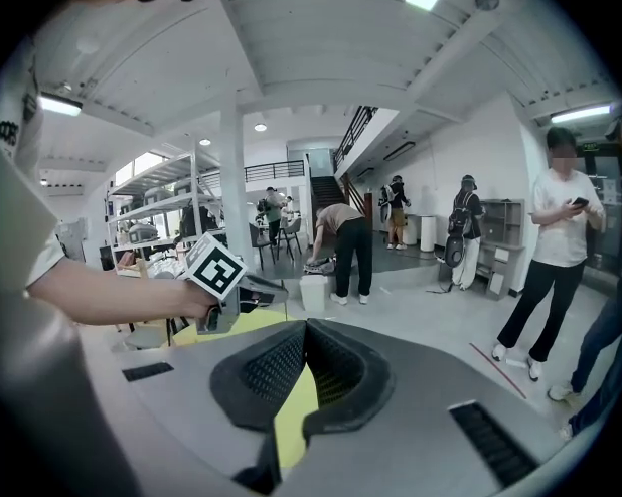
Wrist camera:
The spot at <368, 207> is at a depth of 3.43 meters.
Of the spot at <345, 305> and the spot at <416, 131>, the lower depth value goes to the spot at <345, 305>.
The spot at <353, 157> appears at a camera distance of 3.72 meters.
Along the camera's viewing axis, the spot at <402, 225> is 2.93 meters out.
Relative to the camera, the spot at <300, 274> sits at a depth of 2.19 meters.
